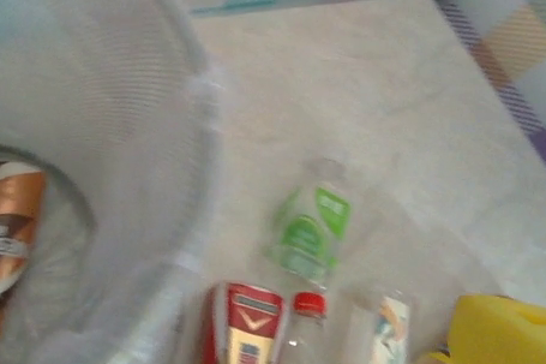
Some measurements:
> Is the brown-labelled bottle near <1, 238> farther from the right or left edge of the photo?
right
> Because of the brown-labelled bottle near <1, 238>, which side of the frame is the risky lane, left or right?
left
